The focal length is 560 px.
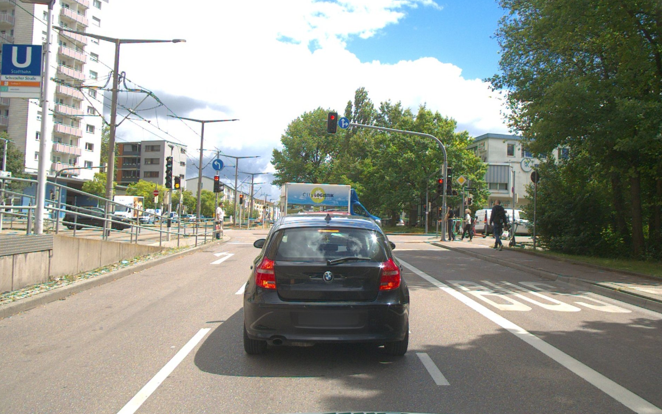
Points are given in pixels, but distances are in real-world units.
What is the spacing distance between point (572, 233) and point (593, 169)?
7.62ft

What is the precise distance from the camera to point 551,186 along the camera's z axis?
20.6 metres

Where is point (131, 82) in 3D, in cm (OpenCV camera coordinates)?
(-911, -538, 2574)

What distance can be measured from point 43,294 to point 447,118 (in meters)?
56.1

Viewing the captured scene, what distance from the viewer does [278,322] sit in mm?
5241

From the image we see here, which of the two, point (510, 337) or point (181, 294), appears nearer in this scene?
point (510, 337)

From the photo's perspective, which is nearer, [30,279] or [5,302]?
[5,302]

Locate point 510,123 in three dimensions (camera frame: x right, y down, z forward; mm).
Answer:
(7474, -3332, 23376)

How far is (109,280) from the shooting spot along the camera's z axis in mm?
11273

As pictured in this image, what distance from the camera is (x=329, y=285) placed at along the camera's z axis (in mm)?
5293

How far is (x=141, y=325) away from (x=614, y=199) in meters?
19.1

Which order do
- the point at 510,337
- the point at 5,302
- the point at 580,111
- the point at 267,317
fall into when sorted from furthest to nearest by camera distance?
1. the point at 580,111
2. the point at 5,302
3. the point at 510,337
4. the point at 267,317

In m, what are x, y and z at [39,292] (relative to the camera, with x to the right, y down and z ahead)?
(-4.66, 1.30, 9.05)

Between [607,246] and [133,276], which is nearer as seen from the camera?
[133,276]

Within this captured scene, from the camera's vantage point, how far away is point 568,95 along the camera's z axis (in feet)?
46.2

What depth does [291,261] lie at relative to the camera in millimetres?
5426

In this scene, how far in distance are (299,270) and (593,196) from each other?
17.8 m

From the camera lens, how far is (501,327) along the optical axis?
7338 millimetres

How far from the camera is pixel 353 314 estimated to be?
5.20m

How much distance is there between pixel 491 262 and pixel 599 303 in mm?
7792

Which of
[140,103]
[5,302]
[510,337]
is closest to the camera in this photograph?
[510,337]

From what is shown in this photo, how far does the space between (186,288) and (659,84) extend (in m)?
16.3

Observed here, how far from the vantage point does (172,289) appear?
10468 mm
